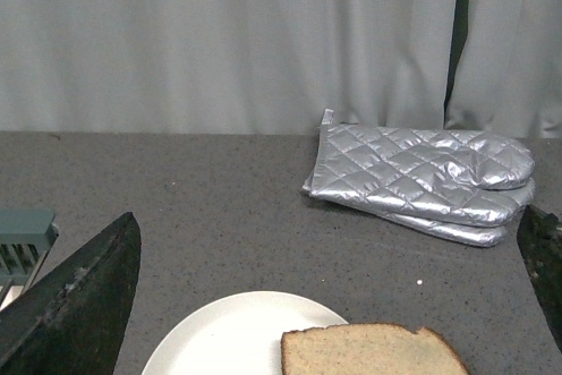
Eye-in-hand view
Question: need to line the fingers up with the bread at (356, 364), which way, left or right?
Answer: It's right for the bread at (356, 364).

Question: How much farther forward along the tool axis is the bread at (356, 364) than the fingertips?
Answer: 0.129 m forward.

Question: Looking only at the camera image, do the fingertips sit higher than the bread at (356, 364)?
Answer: Yes.

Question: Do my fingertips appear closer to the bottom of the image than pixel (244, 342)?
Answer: No.

